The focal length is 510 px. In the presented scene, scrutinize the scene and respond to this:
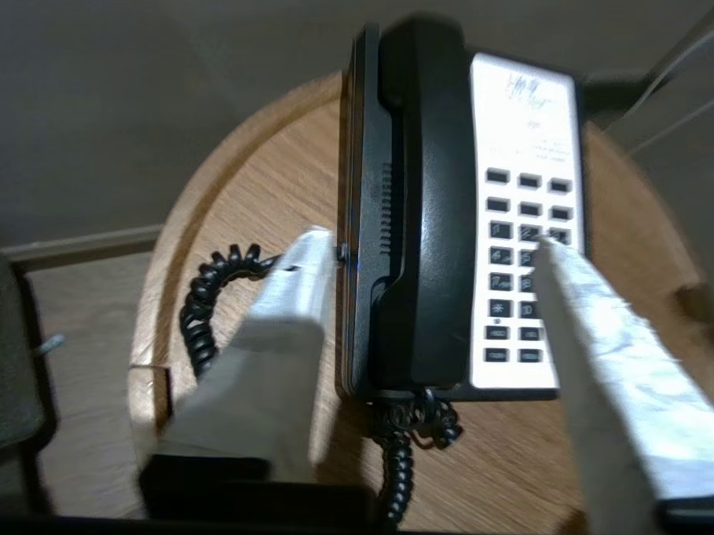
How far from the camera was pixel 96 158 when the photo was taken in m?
0.534

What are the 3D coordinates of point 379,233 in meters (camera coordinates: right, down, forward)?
(0.013, -0.019, 0.278)

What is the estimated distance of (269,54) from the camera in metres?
0.446

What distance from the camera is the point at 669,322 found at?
37.6cm

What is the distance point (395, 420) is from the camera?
0.265 metres

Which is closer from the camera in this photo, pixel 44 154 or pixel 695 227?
pixel 44 154

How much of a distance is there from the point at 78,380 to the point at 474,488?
2.244ft

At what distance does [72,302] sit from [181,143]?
0.396 m

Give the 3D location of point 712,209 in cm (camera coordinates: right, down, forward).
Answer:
(67.4, -11.1, 92.7)

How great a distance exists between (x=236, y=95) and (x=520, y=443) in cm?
39.1

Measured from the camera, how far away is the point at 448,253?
25.5 cm

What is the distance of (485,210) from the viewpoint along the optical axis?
301 mm

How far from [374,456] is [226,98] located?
0.361 meters

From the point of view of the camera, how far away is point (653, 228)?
39.6 centimetres

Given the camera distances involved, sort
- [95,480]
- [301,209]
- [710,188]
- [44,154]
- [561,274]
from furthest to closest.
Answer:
[710,188], [95,480], [44,154], [301,209], [561,274]

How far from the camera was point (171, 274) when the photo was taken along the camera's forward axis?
0.280 m

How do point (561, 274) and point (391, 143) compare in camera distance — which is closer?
point (561, 274)
